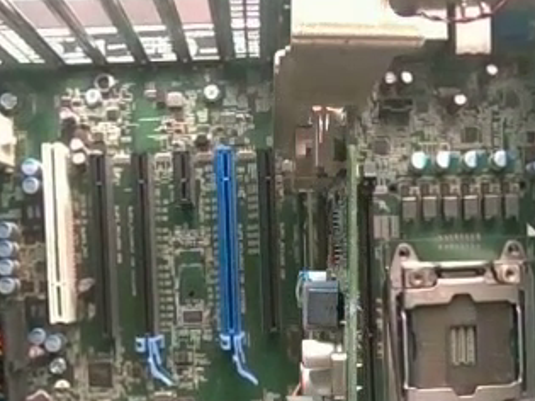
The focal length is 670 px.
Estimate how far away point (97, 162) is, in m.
0.33
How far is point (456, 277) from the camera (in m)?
0.34
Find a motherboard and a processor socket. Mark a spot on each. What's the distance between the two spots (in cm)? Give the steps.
Motherboard: pixel (174, 242), depth ≈ 33.4 cm
Processor socket: pixel (452, 327), depth ≈ 33.7 cm
Gap in the image plane ≈ 14.6 cm
Depth gap = 33.7 - 33.4 = 0.3 cm
Total distance = sqrt(gap in the image plane^2 + depth gap^2) = sqrt(14.6^2 + 0.3^2) = 14.6 cm
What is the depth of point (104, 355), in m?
0.33
